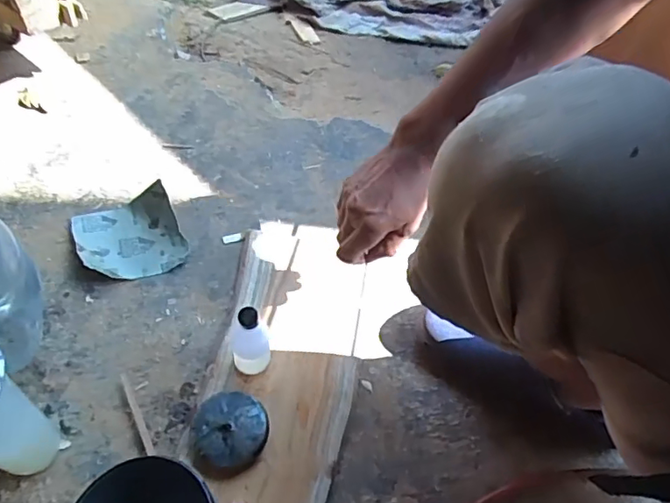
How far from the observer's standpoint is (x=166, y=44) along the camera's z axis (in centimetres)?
97.7

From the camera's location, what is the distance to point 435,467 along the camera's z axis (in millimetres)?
591

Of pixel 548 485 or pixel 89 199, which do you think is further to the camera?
pixel 89 199

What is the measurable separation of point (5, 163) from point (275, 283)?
444 mm

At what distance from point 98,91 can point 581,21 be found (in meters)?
0.715

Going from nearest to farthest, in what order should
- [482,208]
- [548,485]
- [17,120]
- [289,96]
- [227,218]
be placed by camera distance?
[482,208] → [548,485] → [227,218] → [17,120] → [289,96]

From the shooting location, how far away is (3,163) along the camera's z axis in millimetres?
784

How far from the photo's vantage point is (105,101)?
858 millimetres

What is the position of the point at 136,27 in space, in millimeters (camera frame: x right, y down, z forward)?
(-365, -411, 1004)

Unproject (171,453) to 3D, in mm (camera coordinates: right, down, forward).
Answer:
(-172, 212, 575)

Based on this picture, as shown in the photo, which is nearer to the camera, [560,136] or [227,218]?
[560,136]

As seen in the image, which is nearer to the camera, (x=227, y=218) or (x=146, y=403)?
(x=146, y=403)

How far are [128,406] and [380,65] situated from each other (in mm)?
854

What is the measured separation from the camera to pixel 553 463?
23.80 inches

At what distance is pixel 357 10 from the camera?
1237 mm

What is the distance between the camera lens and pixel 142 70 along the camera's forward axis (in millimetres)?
930

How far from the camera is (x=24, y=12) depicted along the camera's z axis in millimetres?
770

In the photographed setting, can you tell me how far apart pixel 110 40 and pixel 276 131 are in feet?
1.229

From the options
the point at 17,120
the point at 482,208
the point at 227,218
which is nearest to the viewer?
the point at 482,208

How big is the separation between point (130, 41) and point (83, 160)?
0.301 meters

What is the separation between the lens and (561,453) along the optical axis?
614 millimetres

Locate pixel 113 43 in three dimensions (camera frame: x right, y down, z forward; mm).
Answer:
(-391, -367, 965)

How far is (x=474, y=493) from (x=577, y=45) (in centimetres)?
44.6
